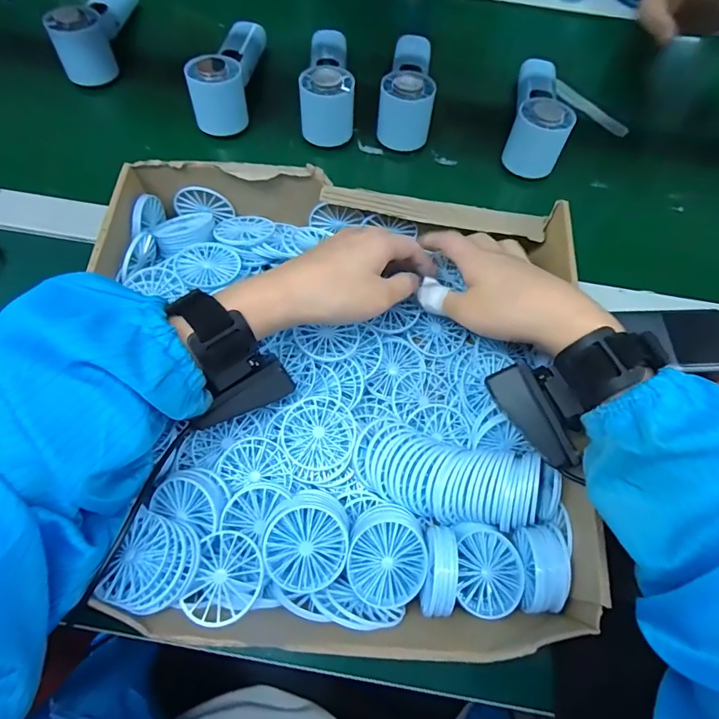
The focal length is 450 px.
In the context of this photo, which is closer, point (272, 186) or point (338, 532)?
point (338, 532)

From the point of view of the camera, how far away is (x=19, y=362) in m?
0.216

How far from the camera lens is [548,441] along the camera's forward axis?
277mm

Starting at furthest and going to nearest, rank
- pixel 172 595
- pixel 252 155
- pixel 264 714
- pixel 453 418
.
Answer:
pixel 252 155 > pixel 264 714 > pixel 453 418 > pixel 172 595

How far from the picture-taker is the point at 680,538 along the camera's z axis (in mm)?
216

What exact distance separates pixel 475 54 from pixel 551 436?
69.6 centimetres

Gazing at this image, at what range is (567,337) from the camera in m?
0.263

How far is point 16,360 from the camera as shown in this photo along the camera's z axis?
0.709 feet

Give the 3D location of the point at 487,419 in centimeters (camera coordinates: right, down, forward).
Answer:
(9.2, 4.3, 32.6)

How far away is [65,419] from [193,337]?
7.3 centimetres

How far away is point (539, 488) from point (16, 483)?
0.304m

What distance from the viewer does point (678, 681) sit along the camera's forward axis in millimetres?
239

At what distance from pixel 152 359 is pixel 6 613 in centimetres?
12.8

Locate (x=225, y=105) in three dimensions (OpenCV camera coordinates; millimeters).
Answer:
(-137, -258, 461)

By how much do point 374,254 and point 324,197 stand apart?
10.2 cm

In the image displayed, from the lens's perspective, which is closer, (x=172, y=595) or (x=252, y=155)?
(x=172, y=595)

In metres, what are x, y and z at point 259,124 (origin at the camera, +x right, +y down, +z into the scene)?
(-0.108, -0.254, 0.490)

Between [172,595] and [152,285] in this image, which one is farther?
[152,285]

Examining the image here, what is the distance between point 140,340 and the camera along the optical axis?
0.773 feet

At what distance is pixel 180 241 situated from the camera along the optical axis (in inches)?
14.68

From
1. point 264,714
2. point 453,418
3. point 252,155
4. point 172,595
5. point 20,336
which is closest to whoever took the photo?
point 20,336

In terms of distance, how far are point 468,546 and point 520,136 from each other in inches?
15.38

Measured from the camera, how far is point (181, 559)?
26.1cm
